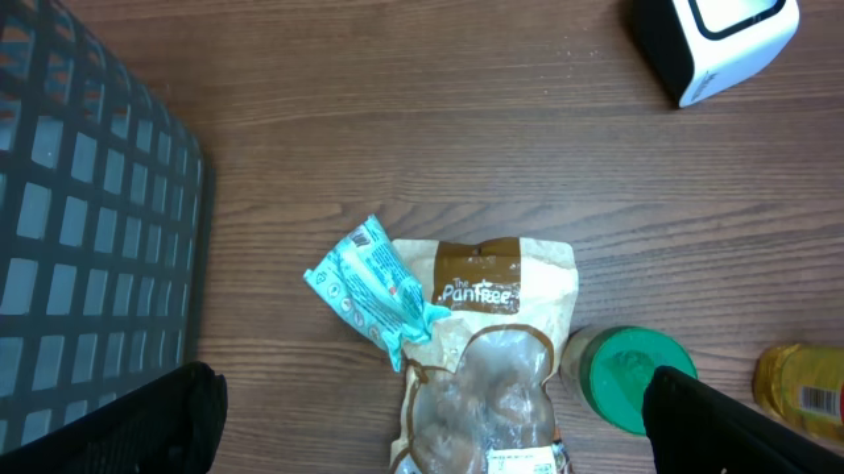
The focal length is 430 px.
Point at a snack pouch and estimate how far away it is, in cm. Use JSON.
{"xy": [479, 427], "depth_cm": 30.9}
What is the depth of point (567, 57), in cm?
39.9
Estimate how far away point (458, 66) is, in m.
0.41
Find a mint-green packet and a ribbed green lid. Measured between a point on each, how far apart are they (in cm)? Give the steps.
Mint-green packet: pixel (361, 281), depth ≈ 33.5 cm
Ribbed green lid: pixel (628, 349), depth ≈ 26.6 cm
Difference in the image plane ≈ 18.0 cm
Depth difference = 33.5 - 26.6 = 6.9 cm
Distance = √(difference in the image plane² + depth difference²) = √(18.0² + 6.9²) = 19.3 cm
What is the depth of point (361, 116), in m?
0.41
